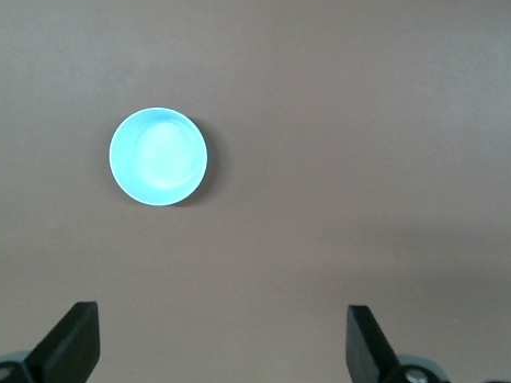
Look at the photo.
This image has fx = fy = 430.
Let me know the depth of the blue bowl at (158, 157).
22.0 inches.

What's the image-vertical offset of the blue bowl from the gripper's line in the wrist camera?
0.7 inches up.

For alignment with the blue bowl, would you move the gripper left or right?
Left.

